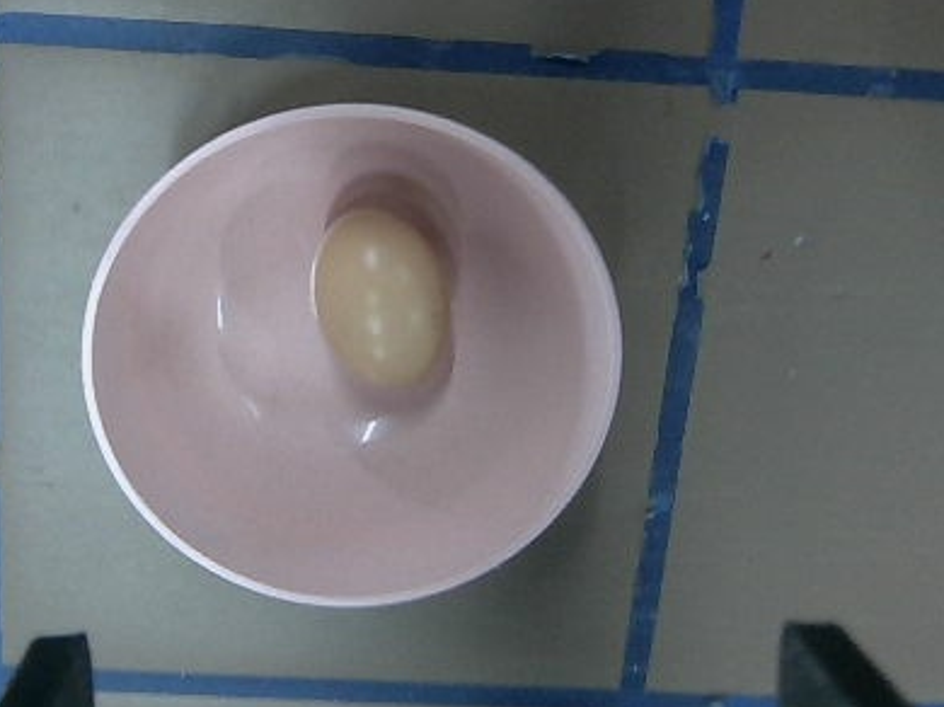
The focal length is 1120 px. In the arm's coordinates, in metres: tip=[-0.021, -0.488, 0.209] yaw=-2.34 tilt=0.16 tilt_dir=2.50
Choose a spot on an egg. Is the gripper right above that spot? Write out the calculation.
Egg: at (378, 279)
Where the gripper would land: (369, 292)
Offset right in the image ≈ 0.003 m
Offset up in the image ≈ 0.004 m
Image right, in the arm's axes = (cos(yaw), sin(yaw)) = (cos(-2.34), sin(-2.34)) = (-0.696, -0.718)
Image up, in the arm's axes = (-sin(yaw), cos(yaw)) = (0.718, -0.696)
Move = offset right × image right + offset up × image up = 0.003 × (-0.696, -0.718) + 0.004 × (0.718, -0.696) = (0.001, -0.005) m
Target = tip + move = (-0.021, -0.488) + (0.001, -0.005) = (-0.020, -0.493) m
Length of the move = √(0.001² + (-0.005)²) = 0.005 m
Lined up (within 0.02 m)? 0.005 < 0.02, so yes
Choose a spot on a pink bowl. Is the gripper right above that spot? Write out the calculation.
Pink bowl: at (315, 487)
Where the gripper would land: (369, 292)
Offset right in the image ≈ -0.017 m
Offset up in the image ≈ -0.070 m
Image right, in the arm's axes = (cos(yaw), sin(yaw)) = (cos(-2.34), sin(-2.34)) = (-0.696, -0.718)
Image up, in the arm's axes = (-sin(yaw), cos(yaw)) = (0.718, -0.696)
Move = offset right × image right + offset up × image up = -0.017 × (-0.696, -0.718) + (-0.070) × (0.718, -0.696) = (-0.038, 0.061) m
Target = tip + move = (-0.021, -0.488) + (-0.038, 0.061) = (-0.059, -0.427) m
Length of the move = √((-0.038)² + 0.061²) = 0.072 m
Lined up (within 0.02 m)? 0.072 ≥ 0.02, so no
